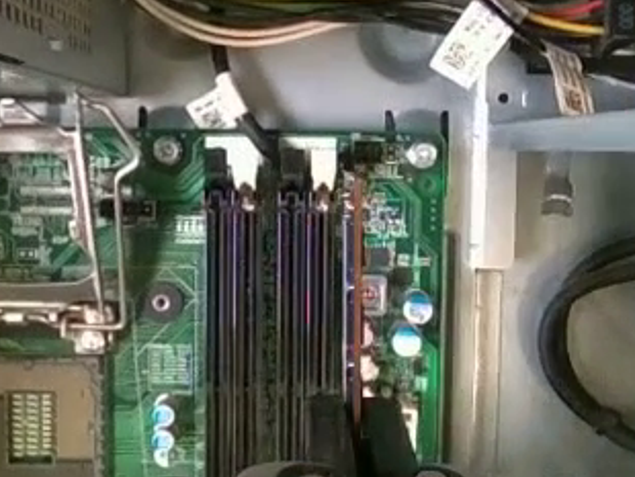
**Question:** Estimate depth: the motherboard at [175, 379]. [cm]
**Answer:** 23.6cm

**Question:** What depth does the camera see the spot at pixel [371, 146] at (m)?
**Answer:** 0.228m

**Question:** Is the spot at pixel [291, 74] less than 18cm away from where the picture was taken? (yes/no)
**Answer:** No

